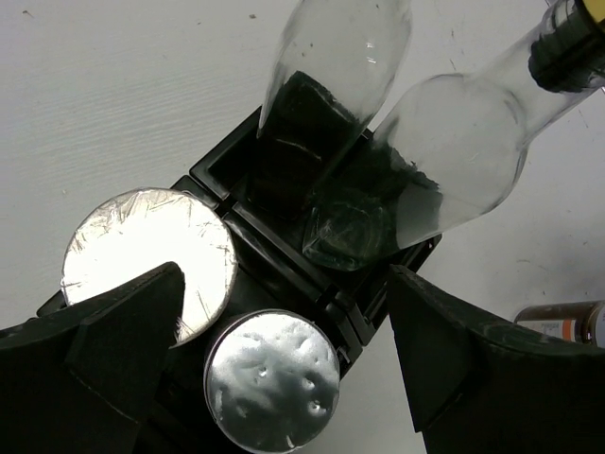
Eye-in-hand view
1. What distance separates the spot at pixel (29, 371) from the camera? I need it in centimeters.
6.7 centimetres
2. At what distance from the camera does the spot at pixel (63, 436) appear? I need it in centimeters.
7.8 centimetres
3. Am I right that the spot at pixel (597, 342) is closer to the camera than the spot at pixel (63, 355), or not? Write 1 for yes and 0 for no.
0
4. What is the depth value of the spot at pixel (112, 74)? I need it in centimeters.
33.4 centimetres
5. what is distance of the spot at pixel (270, 62) to the camera
I need it in centimeters.
37.1 centimetres
